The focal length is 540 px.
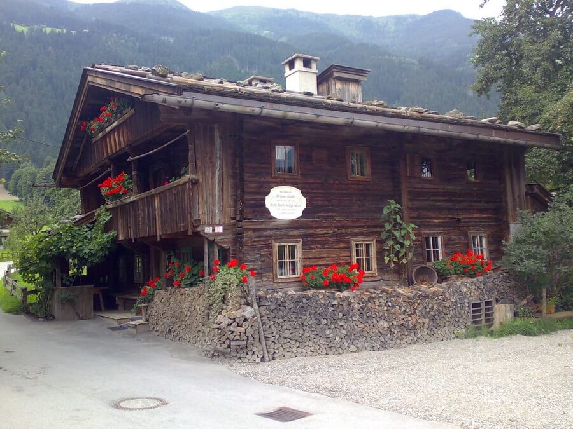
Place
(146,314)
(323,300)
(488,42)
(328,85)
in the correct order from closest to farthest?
1. (323,300)
2. (146,314)
3. (328,85)
4. (488,42)

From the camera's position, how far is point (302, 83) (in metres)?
19.9

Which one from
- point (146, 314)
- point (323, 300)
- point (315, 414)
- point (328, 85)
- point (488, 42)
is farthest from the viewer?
point (488, 42)

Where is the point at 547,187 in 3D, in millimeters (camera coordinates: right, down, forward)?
(12505, -1310, 25844)

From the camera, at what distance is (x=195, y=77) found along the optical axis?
578 inches

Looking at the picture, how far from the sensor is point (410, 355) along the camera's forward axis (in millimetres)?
12906

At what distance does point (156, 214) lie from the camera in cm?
1507

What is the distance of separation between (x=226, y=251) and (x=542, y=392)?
7849mm

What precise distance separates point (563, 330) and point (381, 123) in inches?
323

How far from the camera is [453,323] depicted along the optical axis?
15.3m

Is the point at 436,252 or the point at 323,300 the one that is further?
the point at 436,252

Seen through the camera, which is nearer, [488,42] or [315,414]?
[315,414]

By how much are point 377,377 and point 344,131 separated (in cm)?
765

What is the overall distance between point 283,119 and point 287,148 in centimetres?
89

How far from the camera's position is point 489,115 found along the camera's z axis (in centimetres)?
5469

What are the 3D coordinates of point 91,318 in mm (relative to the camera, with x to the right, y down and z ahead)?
(-7011, 3729, 19406)

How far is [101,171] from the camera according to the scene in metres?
22.4

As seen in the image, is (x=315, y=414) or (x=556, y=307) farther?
(x=556, y=307)

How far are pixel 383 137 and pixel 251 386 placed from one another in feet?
30.5

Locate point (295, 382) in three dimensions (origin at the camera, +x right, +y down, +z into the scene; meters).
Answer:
(0.16, 3.17, 10.18)

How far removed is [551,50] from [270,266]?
16.0 metres

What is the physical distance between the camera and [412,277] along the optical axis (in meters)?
16.4

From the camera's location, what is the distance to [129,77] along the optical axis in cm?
1396
